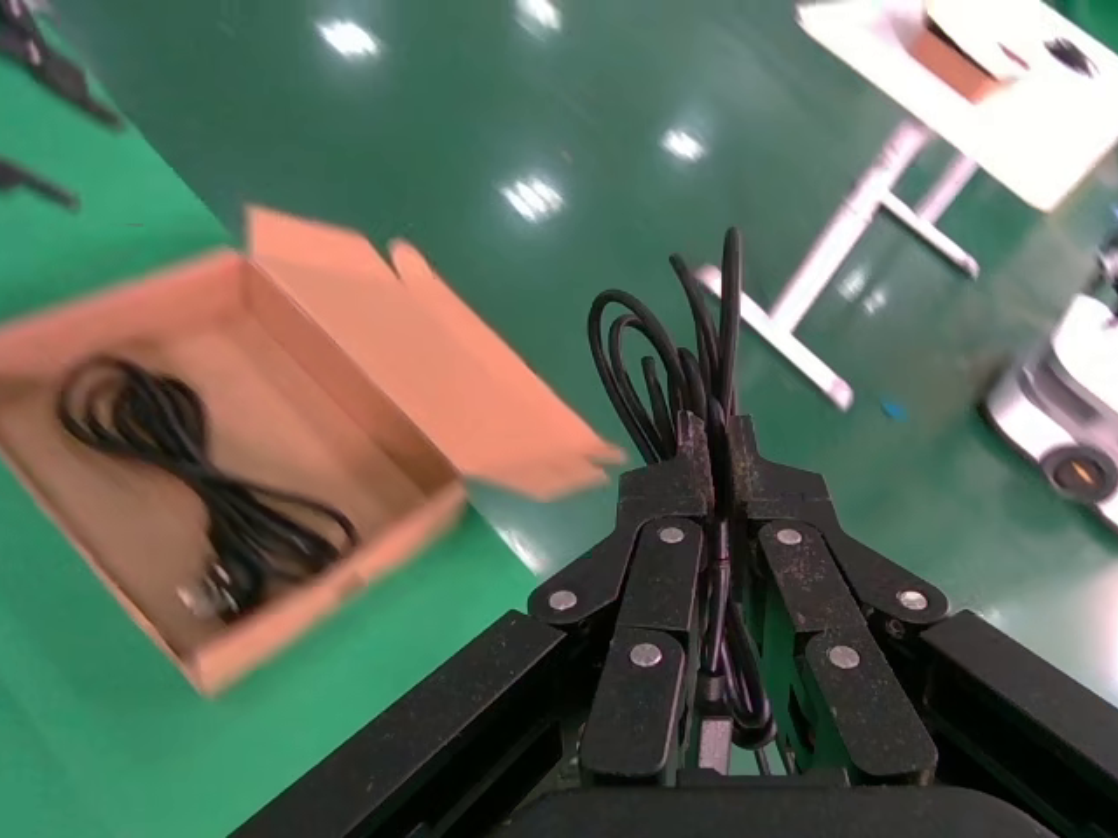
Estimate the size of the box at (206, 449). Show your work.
Physical span ≈ 36.4 cm
Edges: (61, 529), (468, 307)
Apparent span = √((468 − 61)² + (529 − 307)²) = 464 px
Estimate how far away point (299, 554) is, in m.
0.475
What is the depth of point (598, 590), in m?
0.104
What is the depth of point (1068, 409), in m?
2.087
